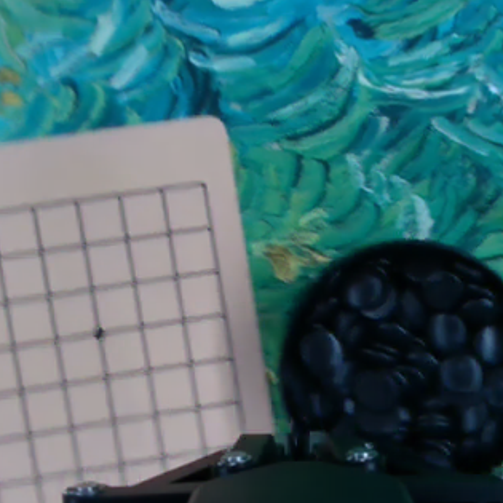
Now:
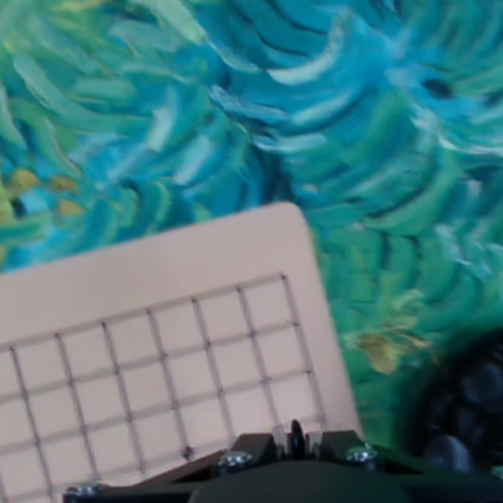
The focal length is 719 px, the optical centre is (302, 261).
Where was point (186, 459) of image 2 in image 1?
[97, 338]
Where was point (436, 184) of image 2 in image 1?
[350, 116]
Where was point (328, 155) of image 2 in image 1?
[255, 78]
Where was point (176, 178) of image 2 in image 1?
[113, 82]
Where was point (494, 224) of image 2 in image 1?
[397, 158]
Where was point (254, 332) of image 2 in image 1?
[171, 232]
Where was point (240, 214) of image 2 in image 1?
[169, 123]
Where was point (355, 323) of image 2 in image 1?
[263, 233]
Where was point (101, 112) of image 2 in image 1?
[49, 13]
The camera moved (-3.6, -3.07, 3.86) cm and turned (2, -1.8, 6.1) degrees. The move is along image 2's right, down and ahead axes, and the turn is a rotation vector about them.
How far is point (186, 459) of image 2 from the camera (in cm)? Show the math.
Same point in image 1: (97, 338)
Lens distortion: small
Corrected for the turn = (97, 338) rotated by (-2, 1.8, -6.1) degrees = (131, 383)
Disparity in y = 383 - 459 = -76 px
Pixels from centre = 383 - 261 = 122 px
Depth = (focal length * move down - pixels from centre * move ahead) / disparity = (719 * (-3.07) - 122 * 3.86) / (-76) = (-2207.33 - 470.92) / (-76) = -2678.25 / (-76) = 35.2 cm
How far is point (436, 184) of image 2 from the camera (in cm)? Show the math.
Same point in image 1: (350, 116)
Lens distortion: small
Corrected for the turn = (350, 116) rotated by (-2, 1.8, -6.1) degrees = (358, 136)
Disparity in x = 358 - 436 = -78 px
Pixels from centre = 358 - 302 = 56 px
Depth = (focal length * move right - pixels from centre * move ahead) / disparity = (719 * (-3.6) - 56 * 3.86) / (-78) = (-2588.4 - 216.16) / (-78) = -2804.56 / (-78) = 36.0 cm
